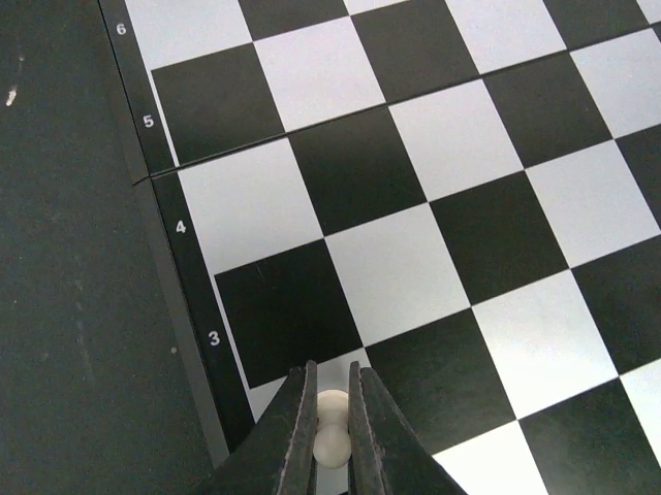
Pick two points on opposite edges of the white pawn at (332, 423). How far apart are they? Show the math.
Real size ≈ 1.7 cm
Edge pixels: (332, 390), (332, 468)
Size in pixels = 468 − 390 = 78 px
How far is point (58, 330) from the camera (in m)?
0.117
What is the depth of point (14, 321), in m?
0.116
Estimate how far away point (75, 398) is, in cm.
11.3
